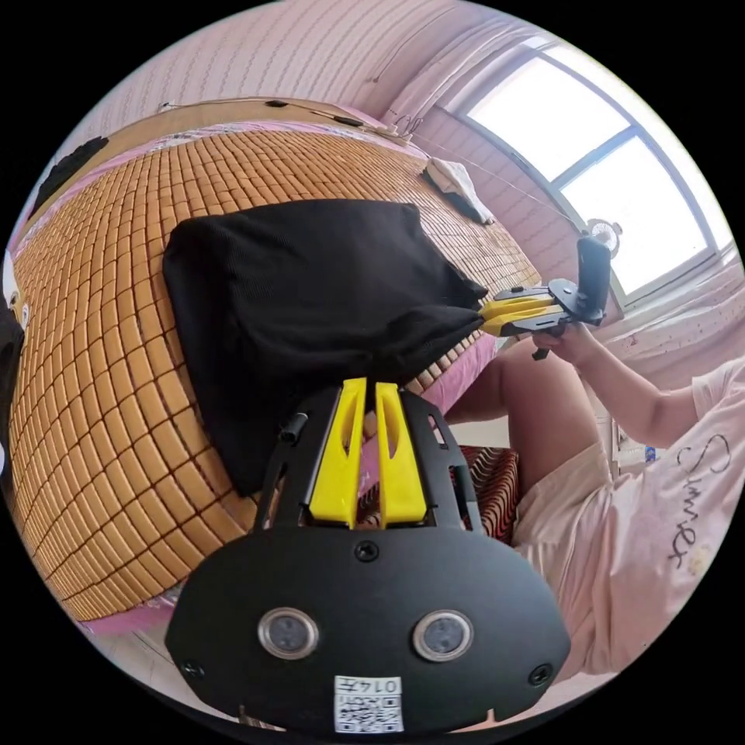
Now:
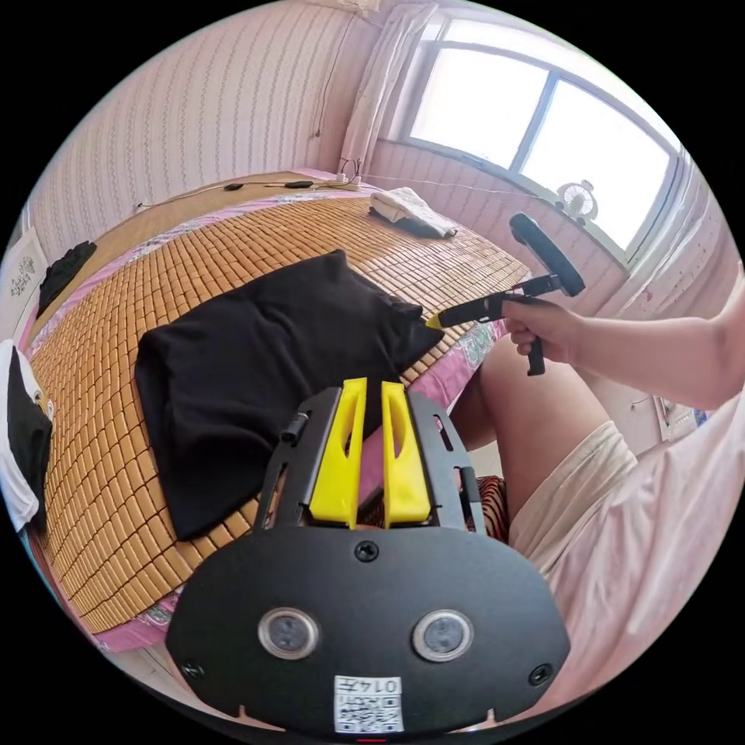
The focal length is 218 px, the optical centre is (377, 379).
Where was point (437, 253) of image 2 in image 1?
[476, 236]
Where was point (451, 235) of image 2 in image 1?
[488, 224]
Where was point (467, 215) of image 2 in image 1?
[496, 206]
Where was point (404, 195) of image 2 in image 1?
[458, 171]
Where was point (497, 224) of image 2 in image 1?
[520, 225]
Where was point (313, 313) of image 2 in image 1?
[392, 259]
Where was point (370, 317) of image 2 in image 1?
[442, 284]
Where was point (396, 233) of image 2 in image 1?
[443, 203]
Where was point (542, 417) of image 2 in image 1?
[552, 406]
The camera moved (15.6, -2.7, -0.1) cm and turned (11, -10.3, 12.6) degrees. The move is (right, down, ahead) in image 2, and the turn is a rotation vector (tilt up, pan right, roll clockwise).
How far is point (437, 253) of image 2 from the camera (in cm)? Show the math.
In image 1: (476, 236)
Lens distortion: too large to triangulate
Depth by eye ≈ 63.9 cm
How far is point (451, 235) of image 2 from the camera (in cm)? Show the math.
In image 1: (488, 224)
Lens distortion: too large to triangulate
Depth by eye ≈ 76.5 cm
